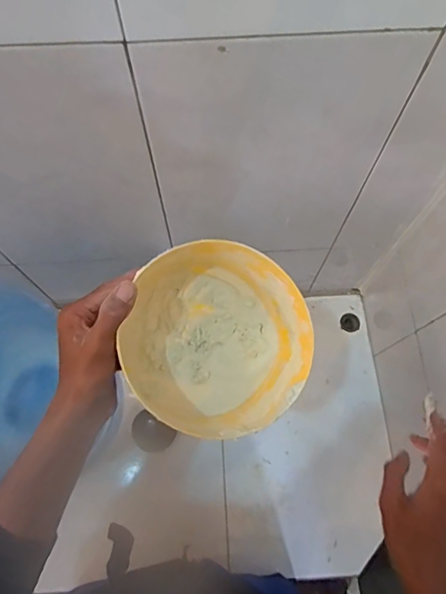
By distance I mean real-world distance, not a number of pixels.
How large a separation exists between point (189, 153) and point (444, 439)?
1.265ft

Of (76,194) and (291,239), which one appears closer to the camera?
(76,194)

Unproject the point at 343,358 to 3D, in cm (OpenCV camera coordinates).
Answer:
(23.5, 12.0, 90.3)

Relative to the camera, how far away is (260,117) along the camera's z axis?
45.0 cm

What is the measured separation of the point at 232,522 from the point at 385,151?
25.96 inches

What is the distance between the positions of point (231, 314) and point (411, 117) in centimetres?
26.9

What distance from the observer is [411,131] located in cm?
48.5

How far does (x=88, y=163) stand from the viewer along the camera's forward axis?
535mm

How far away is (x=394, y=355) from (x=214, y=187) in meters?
0.514

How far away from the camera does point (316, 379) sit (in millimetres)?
895

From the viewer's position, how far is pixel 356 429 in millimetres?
847

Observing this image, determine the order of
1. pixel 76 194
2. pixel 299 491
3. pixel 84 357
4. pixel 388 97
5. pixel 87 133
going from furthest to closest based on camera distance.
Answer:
pixel 299 491
pixel 76 194
pixel 87 133
pixel 388 97
pixel 84 357

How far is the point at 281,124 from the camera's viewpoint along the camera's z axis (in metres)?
0.463

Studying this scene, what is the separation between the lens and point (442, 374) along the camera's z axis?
2.062 feet

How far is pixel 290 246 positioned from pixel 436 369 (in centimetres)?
27.6

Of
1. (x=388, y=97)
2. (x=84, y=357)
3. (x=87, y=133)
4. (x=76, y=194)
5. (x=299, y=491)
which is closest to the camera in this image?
(x=84, y=357)

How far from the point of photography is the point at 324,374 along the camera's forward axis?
35.34 inches

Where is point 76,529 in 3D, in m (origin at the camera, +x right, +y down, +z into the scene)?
(-0.247, 0.391, 0.781)

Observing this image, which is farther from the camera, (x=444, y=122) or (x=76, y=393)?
(x=444, y=122)

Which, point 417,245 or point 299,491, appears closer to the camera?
point 417,245

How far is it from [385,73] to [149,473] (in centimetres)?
72.6

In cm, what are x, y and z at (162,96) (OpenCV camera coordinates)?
(-5.5, -18.2, 41.9)

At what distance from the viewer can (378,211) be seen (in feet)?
2.145
